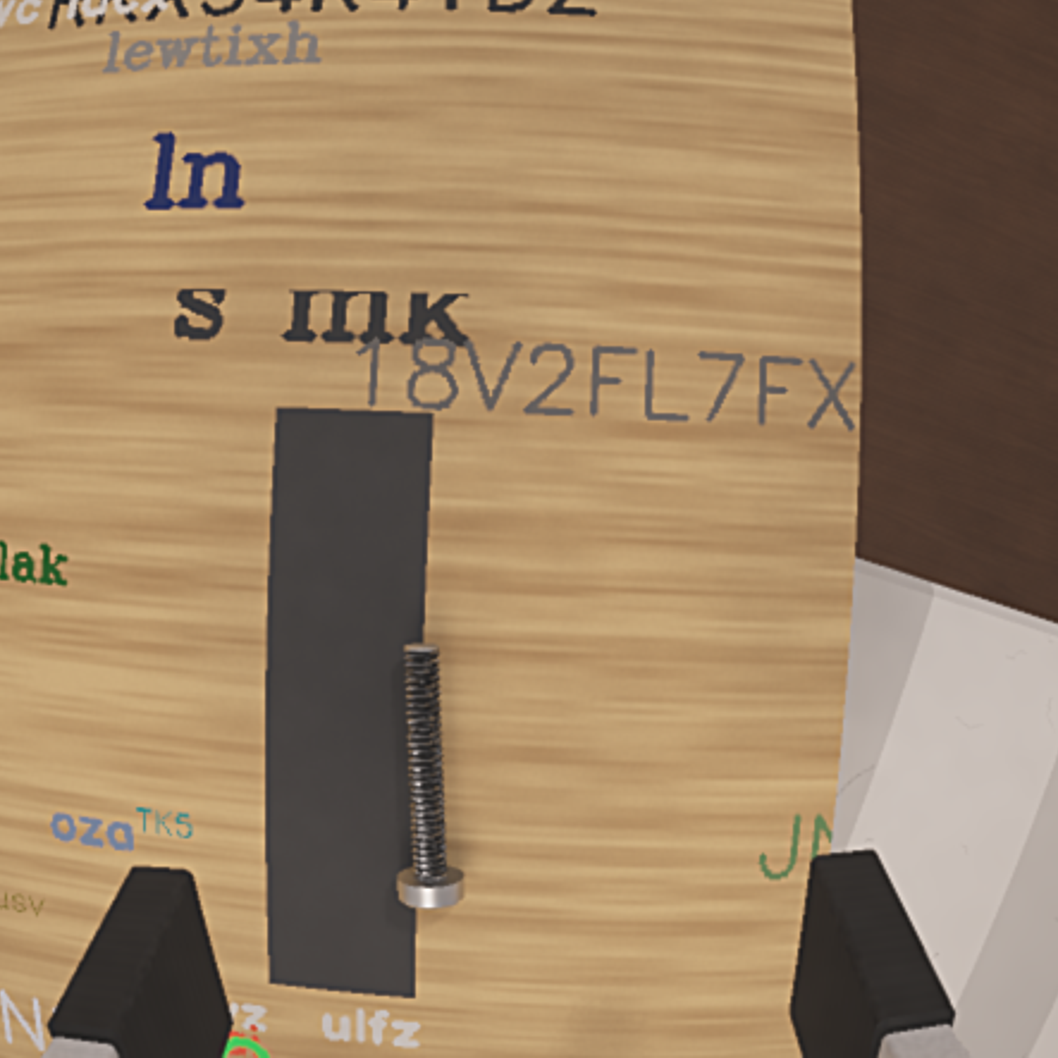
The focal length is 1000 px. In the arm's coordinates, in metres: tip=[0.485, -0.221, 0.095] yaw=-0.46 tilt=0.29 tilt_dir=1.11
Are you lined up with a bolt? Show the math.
Bolt: at (428, 789)
Spot straight below the gripper: (512, 831)
Offset right in the picture ≈ -0.011 m
Offset up in the picture ≈ 0.008 m
Picture right, in the arm's axes = (cos(yaw), sin(yaw)) = (cos(-0.46), sin(-0.46)) = (0.896, -0.444)
Picture up, in the arm's axes = (-sin(yaw), cos(yaw)) = (0.444, 0.896)
Move = offset right × picture right + offset up × picture up = -0.011 × (0.896, -0.444) + 0.008 × (0.444, 0.896) = (-0.006, 0.012) m
New position = tip + move = (0.485, -0.221) + (-0.006, 0.012) = (0.479, -0.209) m
Length of the move = √((-0.006)² + 0.012²) = 0.013 m
Lined up (within 0.02 m)? 0.013 < 0.02, so yes
